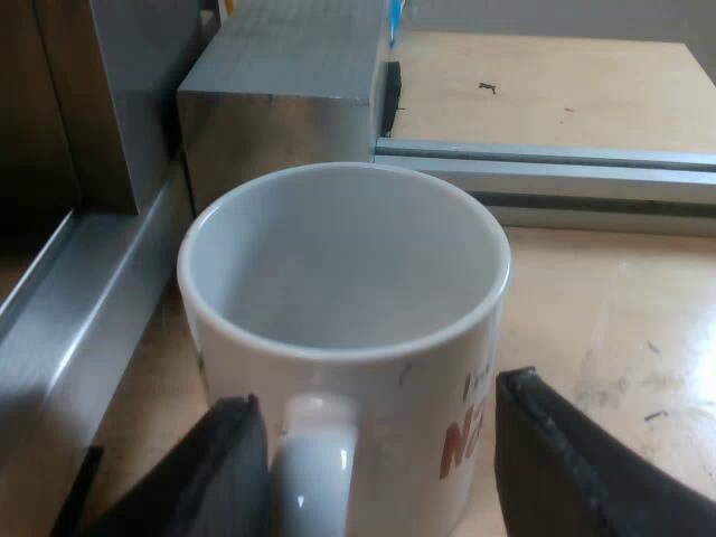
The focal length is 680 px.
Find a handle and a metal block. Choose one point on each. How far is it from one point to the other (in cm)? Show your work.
Handle: pixel (319, 470), depth ≈ 13.2 cm
Metal block: pixel (280, 101), depth ≈ 26.9 cm
Gap in the image plane ≈ 11.0 cm
Depth gap = 26.9 - 13.2 = 13.7 cm
Distance = √(gap in the image plane² + depth gap²) = √(11.0² + 13.7²) = 17.6 cm
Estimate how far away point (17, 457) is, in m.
0.17
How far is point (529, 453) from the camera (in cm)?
10.5
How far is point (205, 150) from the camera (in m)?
0.28
